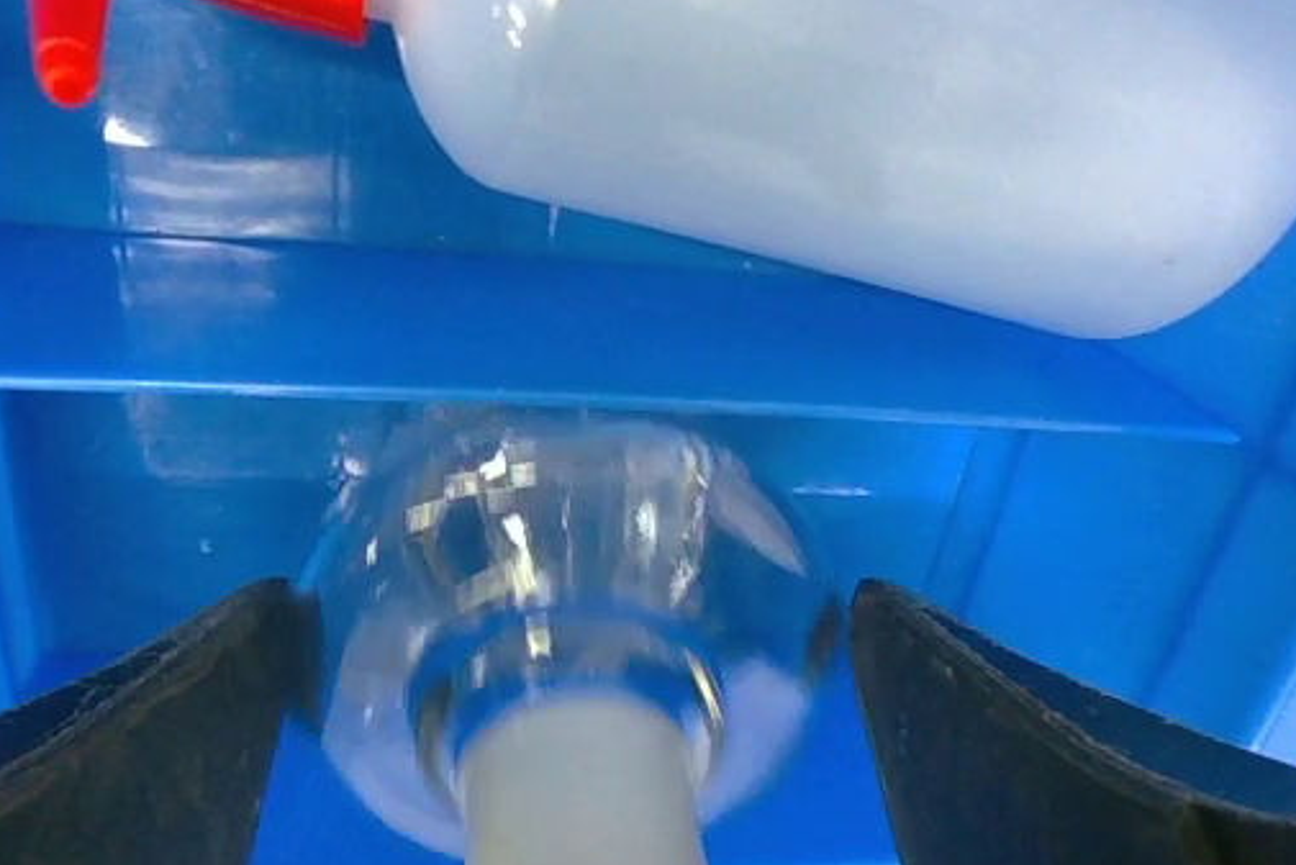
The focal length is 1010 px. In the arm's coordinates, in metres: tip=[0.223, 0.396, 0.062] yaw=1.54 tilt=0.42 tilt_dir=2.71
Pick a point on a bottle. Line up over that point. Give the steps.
Bottle: at (1025, 83)
Where the gripper would land: (570, 604)
Error right in the image ≈ 0.051 m
Error up in the image ≈ 0.074 m
Image right, in the arm's axes = (cos(yaw), sin(yaw)) = (cos(1.54), sin(1.54)) = (0.031, 1.000)
Image up, in the arm's axes = (-sin(yaw), cos(yaw)) = (-1.000, 0.031)
Move = error right × image right + error up × image up = 0.051 × (0.031, 1.000) + 0.074 × (-1.000, 0.031) = (-0.072, 0.053) m
Goal = tip + move = (0.223, 0.396) + (-0.072, 0.053) = (0.151, 0.449) m
Length of the move = √((-0.072)² + 0.053²) = 0.089 m
Lined up already (within 0.02 m)? 0.089 ≥ 0.02, so no
